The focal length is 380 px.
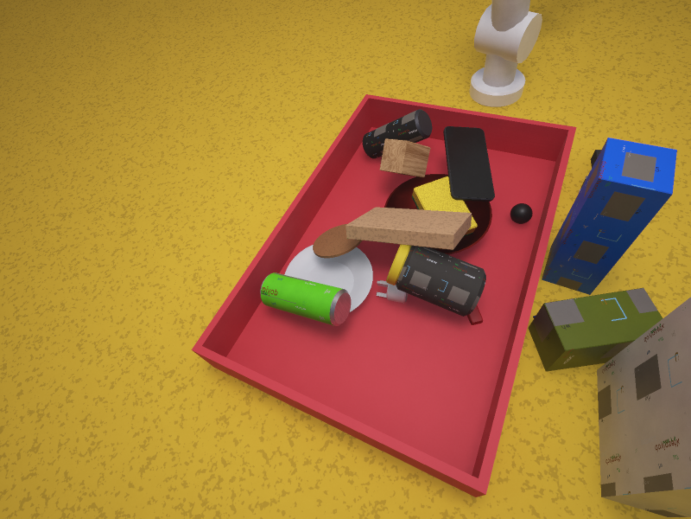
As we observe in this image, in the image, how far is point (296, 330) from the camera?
0.604 meters

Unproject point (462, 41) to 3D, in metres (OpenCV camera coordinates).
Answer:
(0.304, -0.564, 0.995)

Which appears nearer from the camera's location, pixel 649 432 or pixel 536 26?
pixel 649 432

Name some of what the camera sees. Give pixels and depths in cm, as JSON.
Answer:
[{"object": "box", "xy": [411, 227], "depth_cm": 53.3}, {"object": "jar", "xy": [437, 278], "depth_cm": 51.6}, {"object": "can", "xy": [398, 130], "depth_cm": 70.4}]

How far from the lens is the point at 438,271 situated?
517 mm

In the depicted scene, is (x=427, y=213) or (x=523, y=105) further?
(x=523, y=105)

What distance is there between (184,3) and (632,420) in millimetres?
1705

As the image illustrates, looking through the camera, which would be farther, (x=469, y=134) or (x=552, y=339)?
(x=469, y=134)

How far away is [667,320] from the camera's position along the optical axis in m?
0.372

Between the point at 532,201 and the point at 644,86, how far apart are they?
417 mm

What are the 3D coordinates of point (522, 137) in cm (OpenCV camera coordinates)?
(32.9, -22.6, 71.4)

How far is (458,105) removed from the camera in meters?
0.858

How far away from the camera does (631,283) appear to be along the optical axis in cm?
57.4

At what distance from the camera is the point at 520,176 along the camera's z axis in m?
0.714

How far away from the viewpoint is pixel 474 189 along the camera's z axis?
0.634 m

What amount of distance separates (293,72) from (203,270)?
2.056ft

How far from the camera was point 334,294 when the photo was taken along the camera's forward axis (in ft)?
1.714

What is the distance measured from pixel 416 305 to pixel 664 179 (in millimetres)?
336
